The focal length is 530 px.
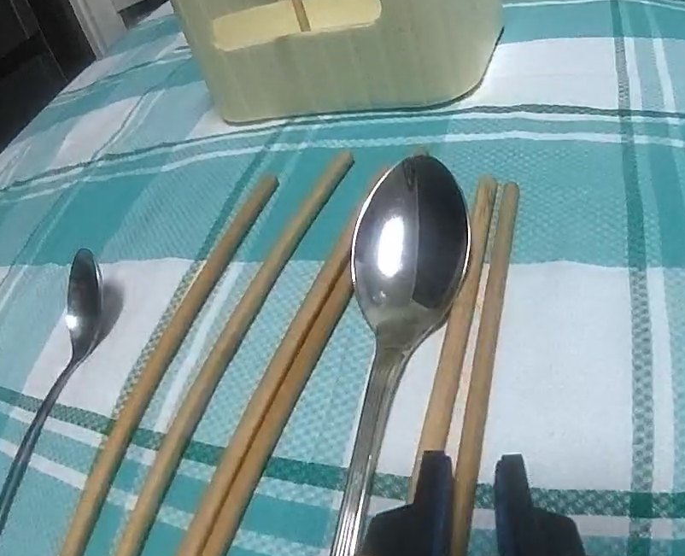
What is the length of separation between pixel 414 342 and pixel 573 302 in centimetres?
4.9

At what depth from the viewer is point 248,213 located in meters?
0.224

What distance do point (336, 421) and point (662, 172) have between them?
149 millimetres

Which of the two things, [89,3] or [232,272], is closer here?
[232,272]

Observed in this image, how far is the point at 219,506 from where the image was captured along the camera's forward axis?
0.136 meters

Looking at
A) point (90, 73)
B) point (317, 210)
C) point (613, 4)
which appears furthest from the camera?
point (90, 73)

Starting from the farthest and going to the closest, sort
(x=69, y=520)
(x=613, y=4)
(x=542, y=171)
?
(x=613, y=4) → (x=542, y=171) → (x=69, y=520)

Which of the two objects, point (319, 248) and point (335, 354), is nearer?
point (335, 354)

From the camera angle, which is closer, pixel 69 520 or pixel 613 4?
pixel 69 520

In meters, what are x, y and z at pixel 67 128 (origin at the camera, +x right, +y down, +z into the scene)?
(-0.264, -0.141, 0.432)

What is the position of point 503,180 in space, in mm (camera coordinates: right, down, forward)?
(60, -38, 192)

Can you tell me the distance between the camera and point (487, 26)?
249mm

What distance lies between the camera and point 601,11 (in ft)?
0.906

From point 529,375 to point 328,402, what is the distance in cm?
5.8

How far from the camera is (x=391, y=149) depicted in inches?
8.98

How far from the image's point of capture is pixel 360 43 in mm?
227

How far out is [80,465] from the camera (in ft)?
0.545

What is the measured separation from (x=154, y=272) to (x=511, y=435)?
0.166m

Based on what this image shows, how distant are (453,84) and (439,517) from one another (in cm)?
20.2

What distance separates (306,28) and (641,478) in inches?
9.01

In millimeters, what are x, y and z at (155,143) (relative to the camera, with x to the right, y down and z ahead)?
(-124, -87, 320)

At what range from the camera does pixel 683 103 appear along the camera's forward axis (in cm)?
19.3

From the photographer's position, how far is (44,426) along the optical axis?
0.186 meters
